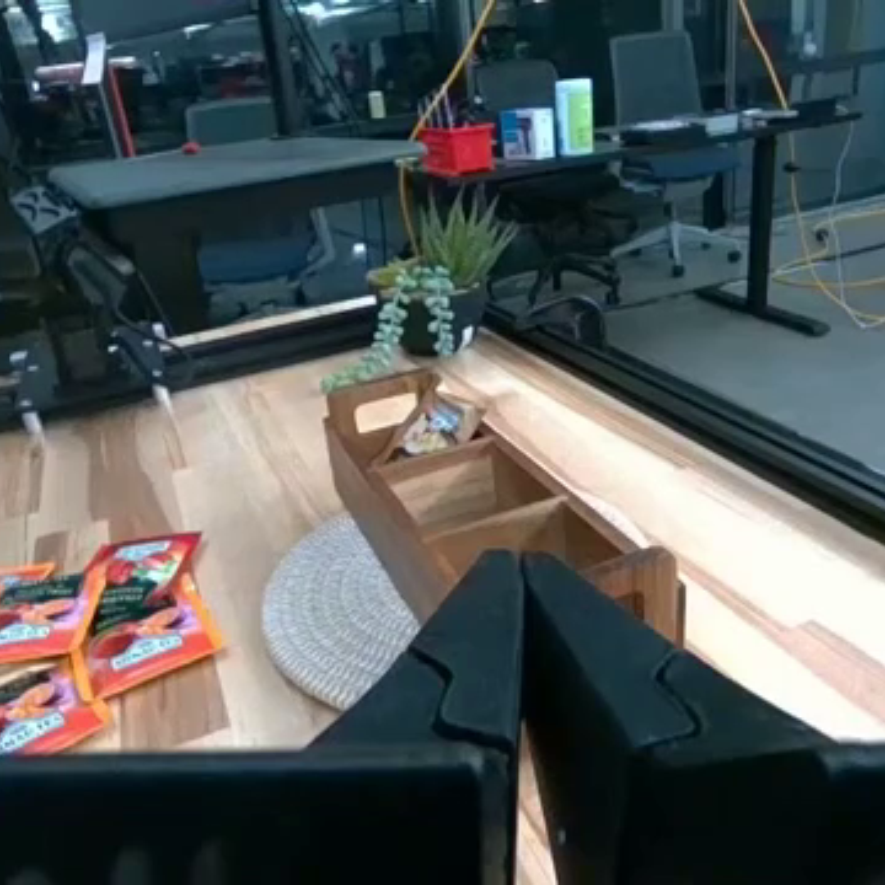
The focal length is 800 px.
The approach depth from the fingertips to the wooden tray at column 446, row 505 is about 28.3 cm.
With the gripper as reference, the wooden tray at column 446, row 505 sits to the left.
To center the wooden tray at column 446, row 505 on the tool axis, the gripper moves 1.6 cm to the left and 12.0 cm down.
